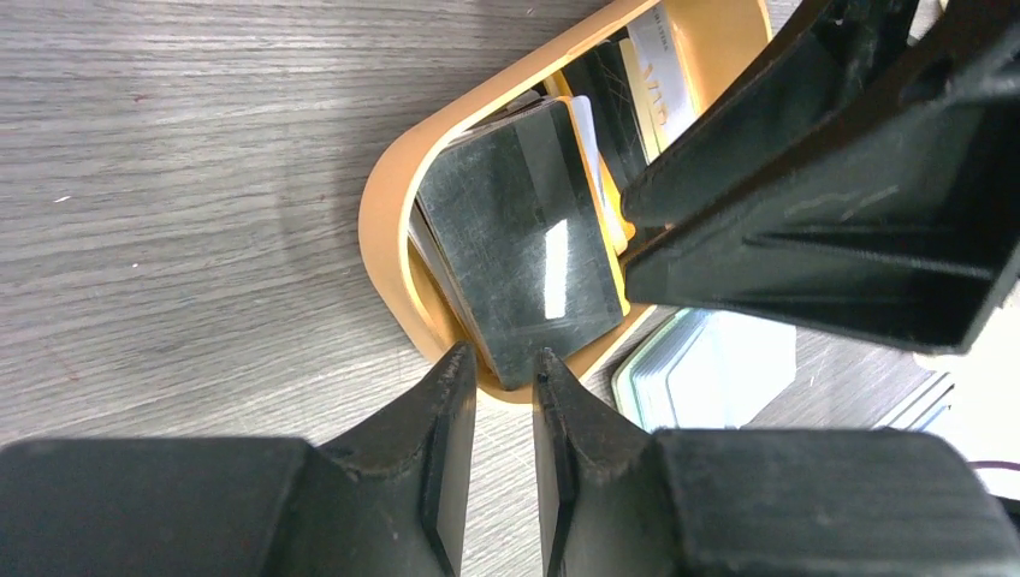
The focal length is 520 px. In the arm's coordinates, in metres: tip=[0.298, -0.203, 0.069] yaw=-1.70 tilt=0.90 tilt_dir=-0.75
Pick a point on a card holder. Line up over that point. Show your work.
Card holder: at (724, 39)
Where the gripper would land: (455, 335)
Gap right in the picture ≈ 0.144 m
Gap up in the picture ≈ 0.116 m
Picture right, in the arm's axes = (cos(yaw), sin(yaw)) = (cos(-1.70), sin(-1.70)) = (-0.129, -0.992)
Picture up, in the arm's axes = (-sin(yaw), cos(yaw)) = (0.992, -0.129)
Move = gap right × picture right + gap up × picture up = 0.144 × (-0.129, -0.992) + 0.116 × (0.992, -0.129) = (0.096, -0.158) m
Goal = tip + move = (0.298, -0.203) + (0.096, -0.158) = (0.394, -0.361) m
Length of the move = √(0.096² + (-0.158)²) = 0.185 m
Already lined up (within 0.02 m)? 0.185 ≥ 0.02, so no
